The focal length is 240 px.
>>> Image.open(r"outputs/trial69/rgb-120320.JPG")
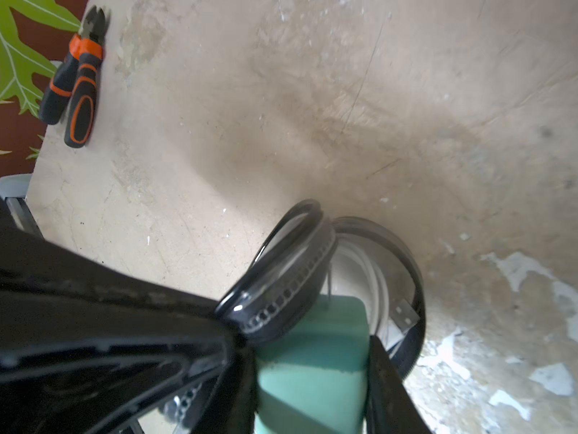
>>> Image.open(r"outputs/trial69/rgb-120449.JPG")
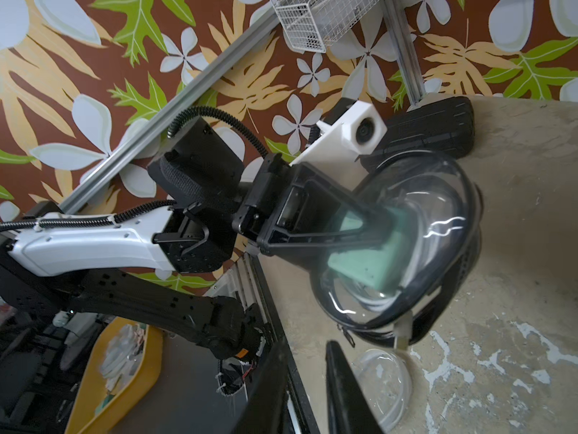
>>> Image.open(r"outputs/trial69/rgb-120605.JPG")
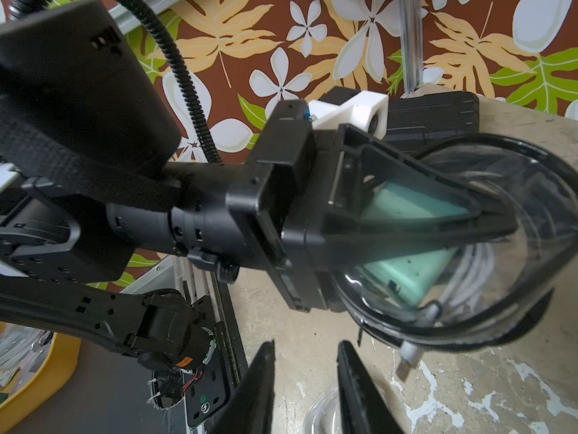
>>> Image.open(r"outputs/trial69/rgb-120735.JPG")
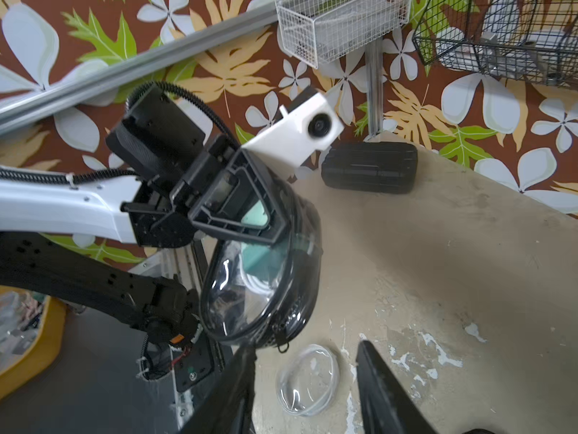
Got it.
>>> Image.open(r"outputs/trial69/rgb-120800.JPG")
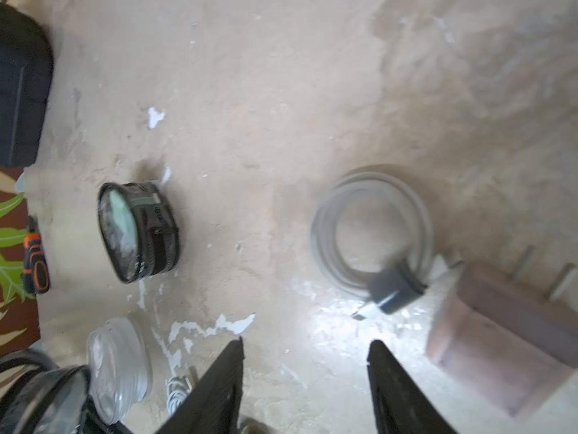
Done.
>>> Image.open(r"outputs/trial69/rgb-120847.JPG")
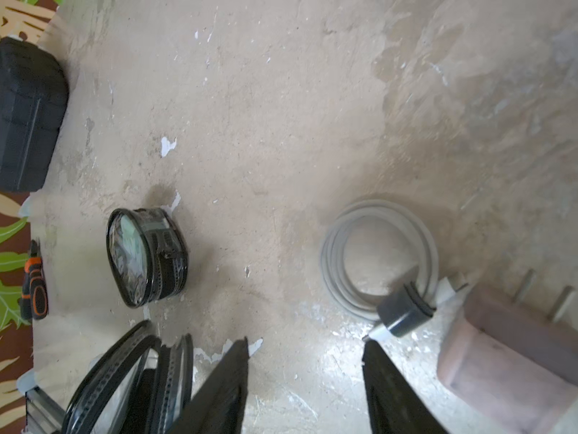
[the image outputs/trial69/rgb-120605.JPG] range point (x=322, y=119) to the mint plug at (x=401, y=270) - 98 mm
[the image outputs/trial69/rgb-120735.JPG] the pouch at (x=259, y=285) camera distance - 147 mm
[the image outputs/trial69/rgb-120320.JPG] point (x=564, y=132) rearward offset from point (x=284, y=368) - 28 mm
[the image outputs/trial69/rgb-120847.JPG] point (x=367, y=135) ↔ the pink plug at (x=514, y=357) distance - 125 mm
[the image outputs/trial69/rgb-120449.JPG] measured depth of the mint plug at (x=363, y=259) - 138 mm
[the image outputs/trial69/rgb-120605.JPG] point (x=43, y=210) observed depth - 148 mm
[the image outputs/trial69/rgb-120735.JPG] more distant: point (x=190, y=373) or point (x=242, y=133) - point (x=242, y=133)
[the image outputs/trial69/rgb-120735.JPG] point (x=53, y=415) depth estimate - 510 mm
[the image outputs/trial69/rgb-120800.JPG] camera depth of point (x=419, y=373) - 132 mm
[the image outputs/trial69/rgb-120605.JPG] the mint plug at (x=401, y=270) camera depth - 94 mm
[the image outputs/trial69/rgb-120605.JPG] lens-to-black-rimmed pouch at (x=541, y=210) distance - 91 mm
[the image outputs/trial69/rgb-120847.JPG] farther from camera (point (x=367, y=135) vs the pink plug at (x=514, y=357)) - point (x=367, y=135)
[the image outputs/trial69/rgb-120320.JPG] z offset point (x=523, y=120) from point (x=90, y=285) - 47 mm
